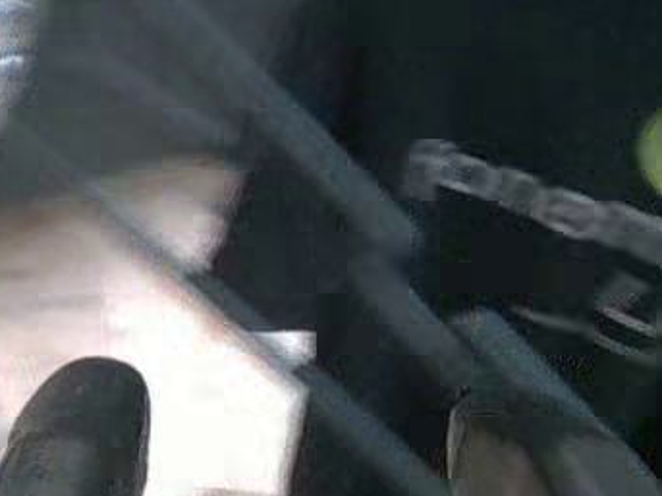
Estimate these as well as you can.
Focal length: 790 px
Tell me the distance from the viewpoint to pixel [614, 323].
470mm
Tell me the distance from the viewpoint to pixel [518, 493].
80mm
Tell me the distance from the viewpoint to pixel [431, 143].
438mm
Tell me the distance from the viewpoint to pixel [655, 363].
478mm
